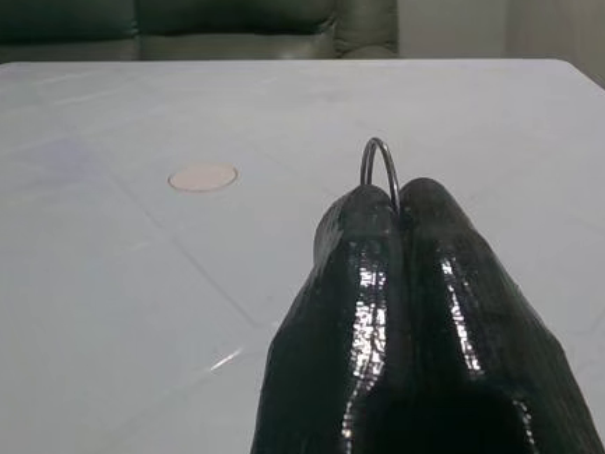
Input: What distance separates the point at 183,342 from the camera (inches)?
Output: 10.1 inches
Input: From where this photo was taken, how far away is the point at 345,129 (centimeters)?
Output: 50.0 centimeters
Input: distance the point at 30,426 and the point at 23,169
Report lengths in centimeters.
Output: 26.9 centimeters
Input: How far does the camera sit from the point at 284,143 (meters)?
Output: 0.473 meters
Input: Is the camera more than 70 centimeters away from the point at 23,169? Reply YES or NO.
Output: NO
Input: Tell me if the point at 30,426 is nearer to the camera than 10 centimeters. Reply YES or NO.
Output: NO
